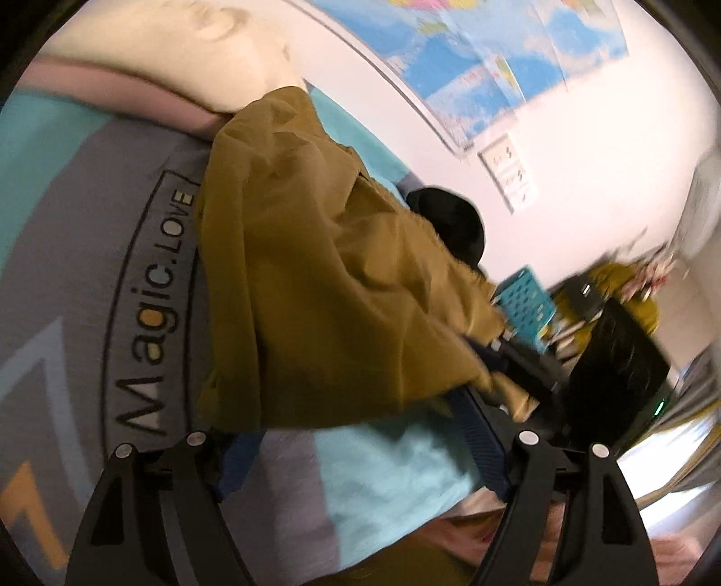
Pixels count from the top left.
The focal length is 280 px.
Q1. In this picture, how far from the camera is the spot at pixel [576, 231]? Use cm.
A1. 73.5 cm

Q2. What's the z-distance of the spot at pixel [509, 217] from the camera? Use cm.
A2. 66.3 cm

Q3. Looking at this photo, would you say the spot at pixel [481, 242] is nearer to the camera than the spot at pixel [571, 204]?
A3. yes

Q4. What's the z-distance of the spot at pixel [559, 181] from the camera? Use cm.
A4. 55.3 cm

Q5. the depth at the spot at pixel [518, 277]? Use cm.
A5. 89.7 cm

